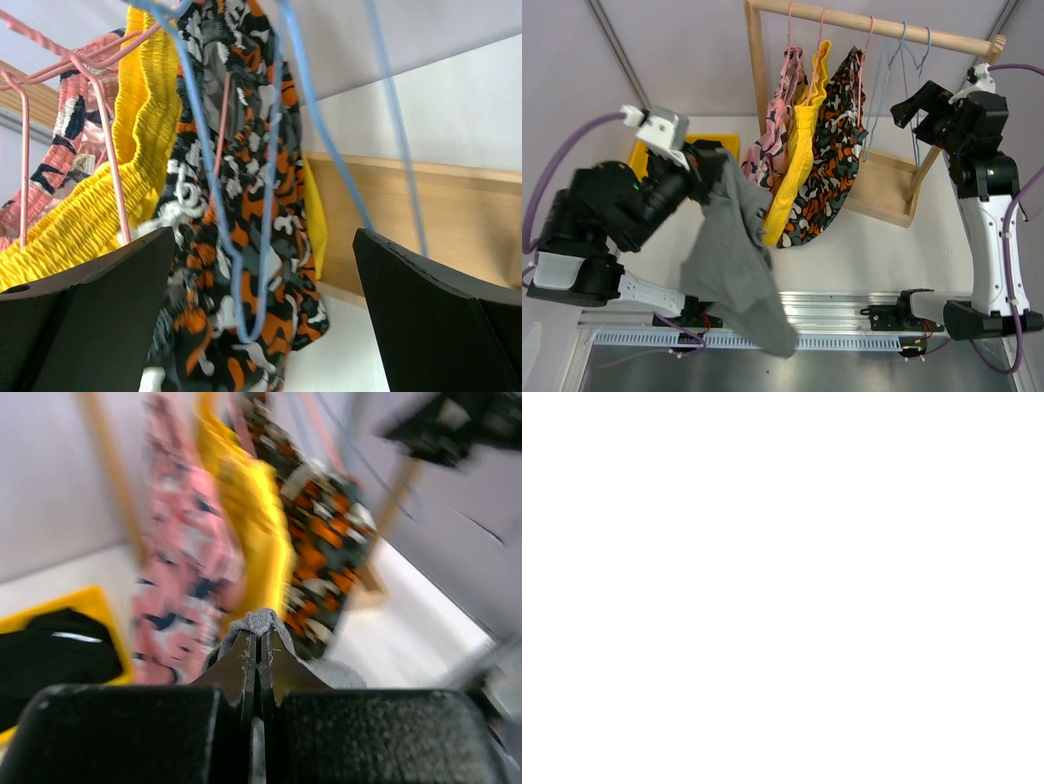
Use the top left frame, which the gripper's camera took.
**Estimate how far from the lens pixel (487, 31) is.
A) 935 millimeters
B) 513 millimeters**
B)

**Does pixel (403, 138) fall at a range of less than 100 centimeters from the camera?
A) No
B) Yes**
B)

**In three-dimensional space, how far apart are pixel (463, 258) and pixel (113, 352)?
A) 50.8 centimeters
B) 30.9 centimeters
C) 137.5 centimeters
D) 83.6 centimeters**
A)

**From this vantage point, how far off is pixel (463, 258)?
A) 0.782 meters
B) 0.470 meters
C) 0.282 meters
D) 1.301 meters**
B)

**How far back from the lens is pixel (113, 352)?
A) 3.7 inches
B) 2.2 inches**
A)

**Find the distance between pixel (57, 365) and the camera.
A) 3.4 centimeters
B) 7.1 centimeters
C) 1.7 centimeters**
B)

